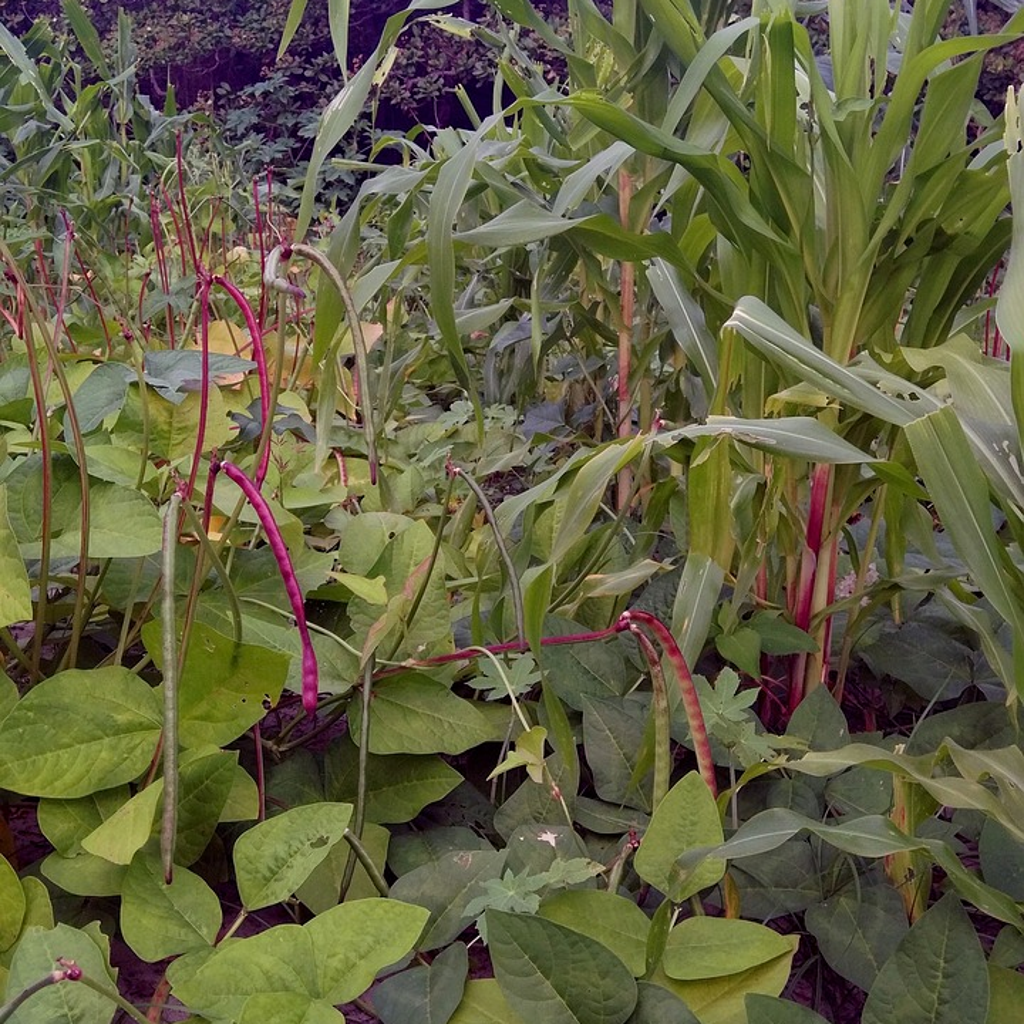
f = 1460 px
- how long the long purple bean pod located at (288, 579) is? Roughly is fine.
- Approximately 6 inches.
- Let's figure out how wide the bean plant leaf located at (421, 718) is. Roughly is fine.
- Approximately 2 inches.
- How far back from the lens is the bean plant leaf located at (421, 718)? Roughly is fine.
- Approximately 41 inches.
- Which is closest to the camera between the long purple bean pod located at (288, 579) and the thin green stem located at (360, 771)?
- The long purple bean pod.
